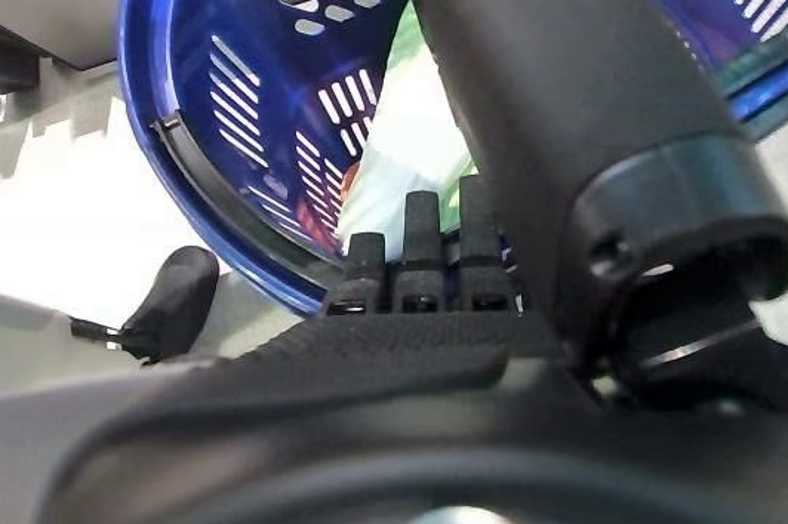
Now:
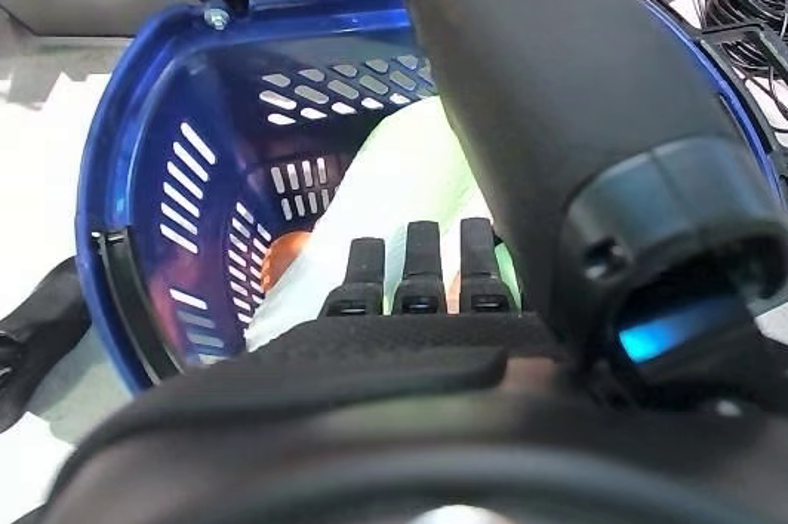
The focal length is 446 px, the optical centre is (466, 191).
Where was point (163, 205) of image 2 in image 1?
[217, 112]
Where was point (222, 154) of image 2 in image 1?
[264, 75]
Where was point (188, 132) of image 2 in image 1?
[222, 46]
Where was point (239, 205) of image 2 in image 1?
[299, 134]
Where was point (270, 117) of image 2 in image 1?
[297, 26]
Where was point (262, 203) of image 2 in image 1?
[322, 135]
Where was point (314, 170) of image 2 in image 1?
[361, 89]
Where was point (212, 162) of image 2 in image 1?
[256, 83]
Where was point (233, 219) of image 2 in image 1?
[297, 148]
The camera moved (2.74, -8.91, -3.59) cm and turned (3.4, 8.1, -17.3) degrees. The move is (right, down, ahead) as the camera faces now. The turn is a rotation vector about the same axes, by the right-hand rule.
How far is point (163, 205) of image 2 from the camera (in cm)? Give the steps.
Same point in image 1: (217, 112)
Lens distortion: small
Corrected for the turn = (217, 112) rotated by (-3.4, -8.1, 17.3) degrees = (167, 47)
Shift in y = 47 - 205 = -158 px
Pixels from centre = 47 - 191 = -144 px
Depth = (focal length * move down - pixels from centre * move ahead) / shift = (446 * (-8.91) - (-144) * (-3.59)) / (-158) = (-3973.86 - 516.96) / (-158) = -4490.82 / (-158) = 28.4 cm
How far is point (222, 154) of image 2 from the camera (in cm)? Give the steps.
Same point in image 1: (264, 75)
Lens distortion: small
Corrected for the turn = (264, 75) rotated by (-3.4, -8.1, 17.3) degrees = (232, 28)
Shift in y = 28 - 154 = -126 px
Pixels from centre = 28 - 191 = -163 px
Depth = (focal length * move down - pixels from centre * move ahead) / shift = (446 * (-8.91) - (-163) * (-3.59)) / (-126) = (-3973.86 - 585.17) / (-126) = -4559.03 / (-126) = 36.2 cm
